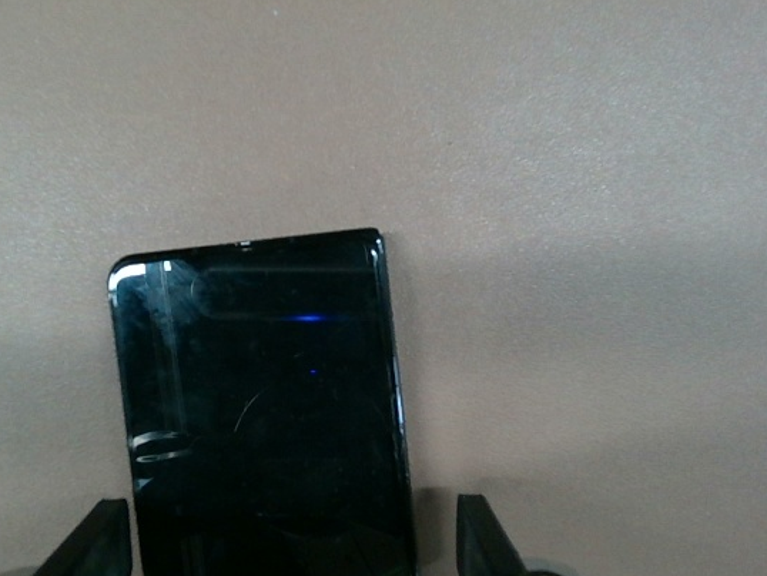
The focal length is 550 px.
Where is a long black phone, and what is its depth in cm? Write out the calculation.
Pixel: (265, 436)
Opposite edges: (130, 460), (404, 430)
Size in the image = √((404 - 130)² + (460 - 430)²) = 276 px
Actual size ≈ 6.9 cm
Depth = focal length · actual size / size in the image = 550 · 6.9 / 276 = 13.8 cm
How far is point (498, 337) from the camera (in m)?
0.15
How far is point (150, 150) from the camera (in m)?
0.14
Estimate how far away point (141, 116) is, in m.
0.14
